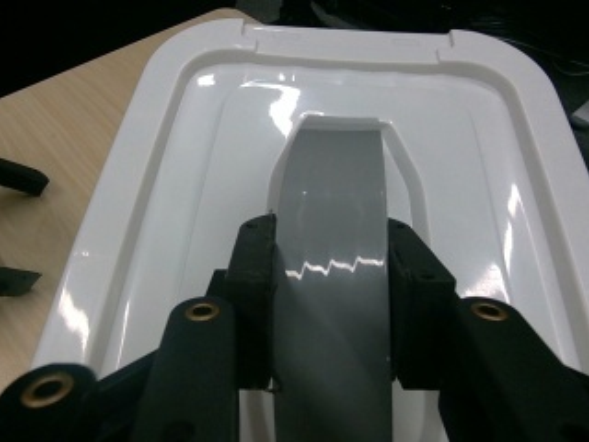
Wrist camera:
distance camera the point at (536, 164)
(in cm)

About 14.4 cm.

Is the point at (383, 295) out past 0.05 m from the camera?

Yes.

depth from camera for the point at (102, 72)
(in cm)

About 44.5 cm.

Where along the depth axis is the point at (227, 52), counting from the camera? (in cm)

About 17.8 cm.

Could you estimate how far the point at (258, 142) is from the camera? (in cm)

About 16.1 cm.

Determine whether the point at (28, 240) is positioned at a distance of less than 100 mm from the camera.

No.

